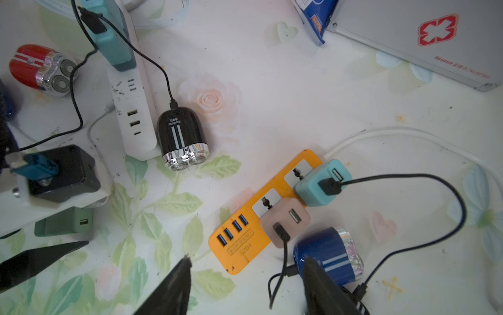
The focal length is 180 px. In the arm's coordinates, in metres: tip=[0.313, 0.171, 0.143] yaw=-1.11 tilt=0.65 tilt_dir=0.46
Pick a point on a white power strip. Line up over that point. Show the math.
White power strip: at (133, 109)
Spot straight below the gripper: (248, 231)
Error right in the picture ≈ -0.148 m
Error up in the picture ≈ 0.139 m
Picture right, in the arm's axes = (cos(yaw), sin(yaw)) = (cos(-1.11), sin(-1.11)) = (0.445, -0.896)
Picture up, in the arm's axes = (-sin(yaw), cos(yaw)) = (0.896, 0.445)
Move = error right × picture right + error up × picture up = -0.148 × (0.445, -0.896) + 0.139 × (0.896, 0.445) = (0.059, 0.194) m
Target = tip + move = (0.313, 0.171) + (0.059, 0.194) = (0.372, 0.365) m
Length of the move = √(0.059² + 0.194²) = 0.203 m
Lined up before moving (within 0.02 m)? 0.203 ≥ 0.02, so no
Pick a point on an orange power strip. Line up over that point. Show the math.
Orange power strip: at (236, 242)
Spot straight below the gripper: (248, 231)
Error right in the picture ≈ -0.013 m
Error up in the picture ≈ -0.011 m
Picture right, in the arm's axes = (cos(yaw), sin(yaw)) = (cos(-1.11), sin(-1.11)) = (0.445, -0.896)
Picture up, in the arm's axes = (-sin(yaw), cos(yaw)) = (0.896, 0.445)
Move = error right × picture right + error up × picture up = -0.013 × (0.445, -0.896) + (-0.011) × (0.896, 0.445) = (-0.016, 0.007) m
Target = tip + move = (0.313, 0.171) + (-0.016, 0.007) = (0.297, 0.178) m
Length of the move = √((-0.016)² + 0.007²) = 0.017 m
Lined up before moving (within 0.02 m)? 0.017 < 0.02, so yes
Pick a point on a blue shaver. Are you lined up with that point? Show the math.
Blue shaver: at (326, 253)
Spot straight below the gripper: (248, 231)
Error right in the picture ≈ 0.086 m
Error up in the picture ≈ -0.020 m
Picture right, in the arm's axes = (cos(yaw), sin(yaw)) = (cos(-1.11), sin(-1.11)) = (0.445, -0.896)
Picture up, in the arm's axes = (-sin(yaw), cos(yaw)) = (0.896, 0.445)
Move = error right × picture right + error up × picture up = 0.086 × (0.445, -0.896) + (-0.020) × (0.896, 0.445) = (0.020, -0.086) m
Target = tip + move = (0.313, 0.171) + (0.020, -0.086) = (0.333, 0.085) m
Length of the move = √(0.020² + (-0.086)²) = 0.088 m
Lined up (within 0.02 m)? 0.088 ≥ 0.02, so no
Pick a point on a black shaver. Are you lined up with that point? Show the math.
Black shaver: at (181, 136)
Spot straight below the gripper: (248, 231)
Error right in the picture ≈ -0.082 m
Error up in the picture ≈ 0.102 m
Picture right, in the arm's axes = (cos(yaw), sin(yaw)) = (cos(-1.11), sin(-1.11)) = (0.445, -0.896)
Picture up, in the arm's axes = (-sin(yaw), cos(yaw)) = (0.896, 0.445)
Move = error right × picture right + error up × picture up = -0.082 × (0.445, -0.896) + 0.102 × (0.896, 0.445) = (0.055, 0.119) m
Target = tip + move = (0.313, 0.171) + (0.055, 0.119) = (0.368, 0.290) m
Length of the move = √(0.055² + 0.119²) = 0.131 m
Lined up (within 0.02 m)? 0.131 ≥ 0.02, so no
